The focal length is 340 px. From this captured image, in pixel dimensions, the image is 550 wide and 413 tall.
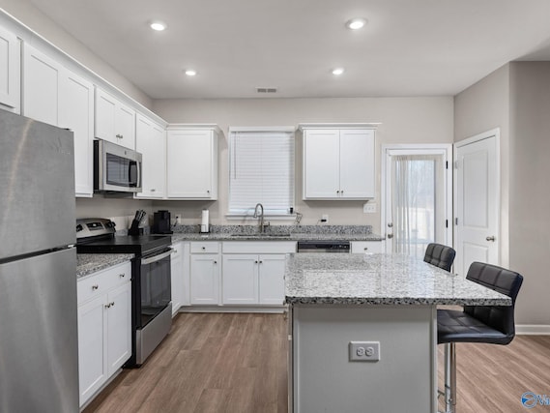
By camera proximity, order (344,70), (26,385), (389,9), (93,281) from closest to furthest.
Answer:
(26,385), (93,281), (389,9), (344,70)

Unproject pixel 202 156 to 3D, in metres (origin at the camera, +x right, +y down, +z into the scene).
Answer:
(-0.89, -0.62, 4.14)

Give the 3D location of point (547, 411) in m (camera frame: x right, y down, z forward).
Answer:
(1.69, 1.27, 2.11)

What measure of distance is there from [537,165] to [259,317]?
10.7 feet

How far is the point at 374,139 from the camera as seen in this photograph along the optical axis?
13.8 ft

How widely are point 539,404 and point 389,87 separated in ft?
10.9

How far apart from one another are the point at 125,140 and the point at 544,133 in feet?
13.2

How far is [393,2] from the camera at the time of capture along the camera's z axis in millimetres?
2335

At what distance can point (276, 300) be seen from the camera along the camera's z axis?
3.87 meters

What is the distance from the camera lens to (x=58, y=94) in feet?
7.01

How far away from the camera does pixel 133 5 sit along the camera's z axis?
2.34 meters

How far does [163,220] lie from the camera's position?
4131mm

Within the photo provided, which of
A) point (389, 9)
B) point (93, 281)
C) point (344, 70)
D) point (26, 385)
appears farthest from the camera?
point (344, 70)

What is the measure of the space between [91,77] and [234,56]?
4.21 feet

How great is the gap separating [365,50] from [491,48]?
1.13 metres

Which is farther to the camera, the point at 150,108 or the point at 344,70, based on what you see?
the point at 150,108

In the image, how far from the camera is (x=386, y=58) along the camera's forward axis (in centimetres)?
326

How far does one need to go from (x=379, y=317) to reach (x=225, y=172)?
333 centimetres

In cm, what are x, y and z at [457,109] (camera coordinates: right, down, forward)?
(233, -123, 433)

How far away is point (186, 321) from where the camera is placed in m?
3.68

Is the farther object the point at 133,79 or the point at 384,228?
the point at 384,228

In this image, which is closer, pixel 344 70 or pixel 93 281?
pixel 93 281

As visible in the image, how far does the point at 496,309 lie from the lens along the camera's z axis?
5.38 ft
